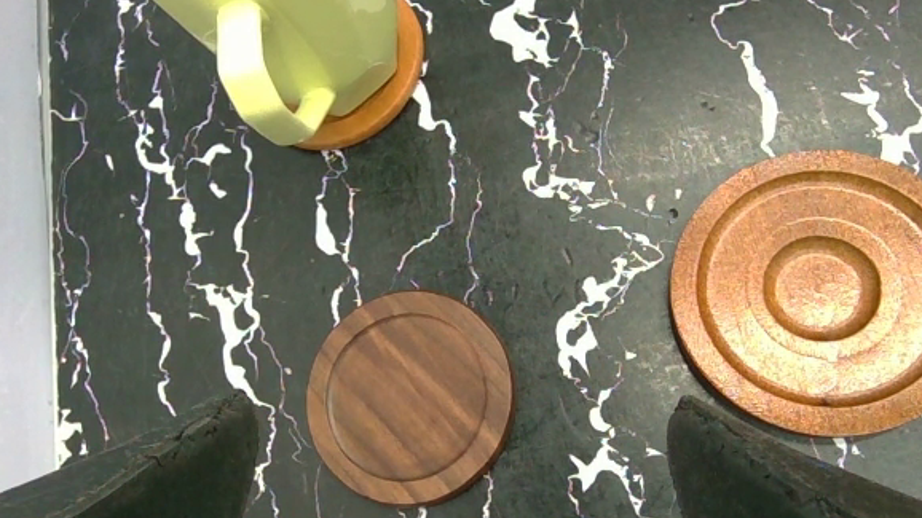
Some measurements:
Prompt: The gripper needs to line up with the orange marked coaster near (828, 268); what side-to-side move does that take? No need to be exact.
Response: Right 5 inches

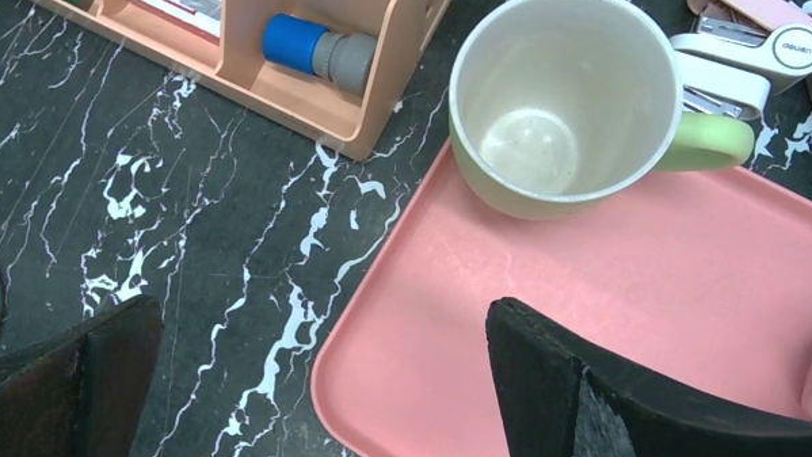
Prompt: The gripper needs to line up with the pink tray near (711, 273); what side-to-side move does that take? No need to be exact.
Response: Right 7 inches

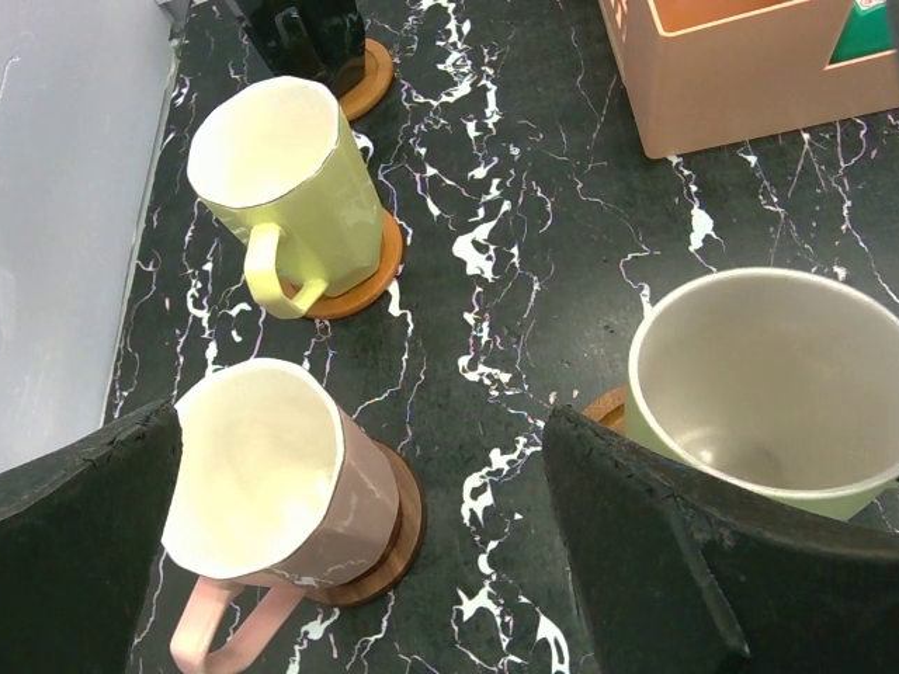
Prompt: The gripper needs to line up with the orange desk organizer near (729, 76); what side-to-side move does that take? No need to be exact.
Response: Right 7 inches

